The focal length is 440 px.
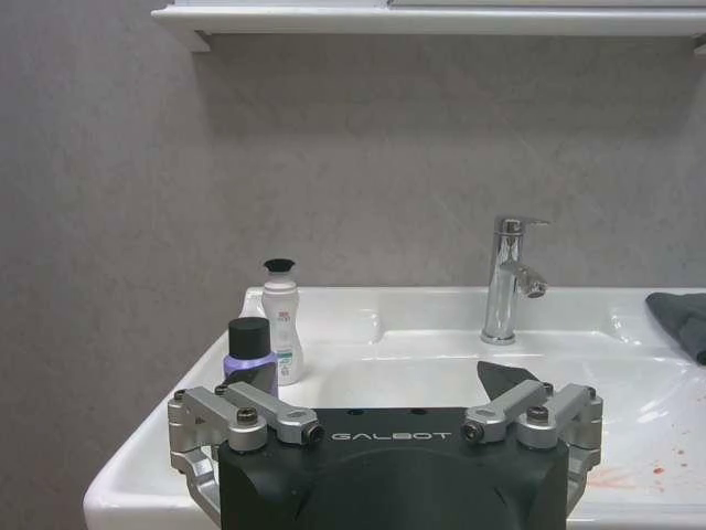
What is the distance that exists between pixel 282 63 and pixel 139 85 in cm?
22.4

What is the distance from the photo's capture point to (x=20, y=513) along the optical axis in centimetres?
81.2

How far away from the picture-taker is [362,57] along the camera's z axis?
0.65m

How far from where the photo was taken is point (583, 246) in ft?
2.31

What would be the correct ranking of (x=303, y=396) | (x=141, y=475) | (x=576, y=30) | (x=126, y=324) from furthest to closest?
1. (x=126, y=324)
2. (x=576, y=30)
3. (x=303, y=396)
4. (x=141, y=475)

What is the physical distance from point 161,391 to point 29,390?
0.24 m

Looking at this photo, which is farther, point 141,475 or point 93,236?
point 93,236

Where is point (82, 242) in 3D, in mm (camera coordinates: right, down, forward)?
(-449, -47, 707)

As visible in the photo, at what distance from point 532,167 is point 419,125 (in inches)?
7.47

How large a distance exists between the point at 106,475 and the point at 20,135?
2.053ft

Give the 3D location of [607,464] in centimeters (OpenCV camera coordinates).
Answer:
(32.2, 24.7, 54.6)

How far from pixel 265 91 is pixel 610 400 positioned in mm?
673

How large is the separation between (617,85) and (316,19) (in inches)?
18.30

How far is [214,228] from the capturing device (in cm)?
69.9

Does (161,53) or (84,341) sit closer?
(161,53)

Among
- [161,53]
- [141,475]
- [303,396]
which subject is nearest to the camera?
[141,475]

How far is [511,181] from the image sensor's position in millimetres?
682

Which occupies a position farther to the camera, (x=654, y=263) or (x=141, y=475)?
(x=654, y=263)

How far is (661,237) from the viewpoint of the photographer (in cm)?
70.1

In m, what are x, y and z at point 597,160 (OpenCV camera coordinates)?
(0.381, -0.173, 0.676)

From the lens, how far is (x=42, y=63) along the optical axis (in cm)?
65.5

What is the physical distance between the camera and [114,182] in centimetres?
68.7

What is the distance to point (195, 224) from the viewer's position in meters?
0.70
